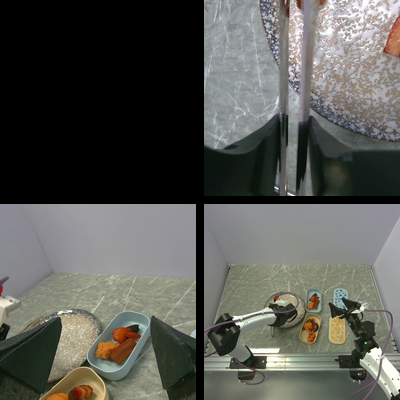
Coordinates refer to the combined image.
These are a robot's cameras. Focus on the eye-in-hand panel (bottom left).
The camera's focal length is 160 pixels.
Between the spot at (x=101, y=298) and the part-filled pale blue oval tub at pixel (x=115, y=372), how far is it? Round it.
0.34 metres.
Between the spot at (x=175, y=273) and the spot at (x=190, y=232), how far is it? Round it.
0.15 metres.
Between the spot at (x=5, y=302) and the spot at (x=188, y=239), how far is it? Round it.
0.56 metres.
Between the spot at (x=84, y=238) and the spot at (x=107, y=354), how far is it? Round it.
0.56 metres.
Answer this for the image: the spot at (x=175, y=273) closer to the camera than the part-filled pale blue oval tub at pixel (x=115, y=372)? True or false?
False.
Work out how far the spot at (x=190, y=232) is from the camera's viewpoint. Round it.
0.49 metres.
